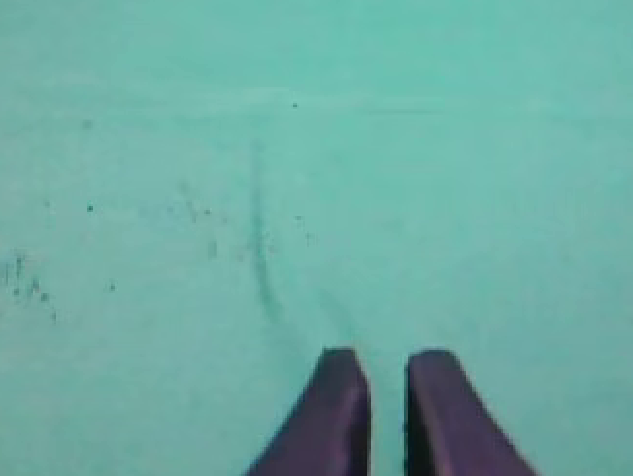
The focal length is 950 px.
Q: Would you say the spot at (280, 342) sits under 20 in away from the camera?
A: Yep.
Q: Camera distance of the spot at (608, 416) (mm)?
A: About 271 mm.
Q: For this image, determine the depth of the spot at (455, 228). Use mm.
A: Depth: 331 mm.
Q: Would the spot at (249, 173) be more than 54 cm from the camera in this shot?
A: Nope.
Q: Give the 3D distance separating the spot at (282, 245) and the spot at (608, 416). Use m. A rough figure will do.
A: Around 0.12 m, point to point.
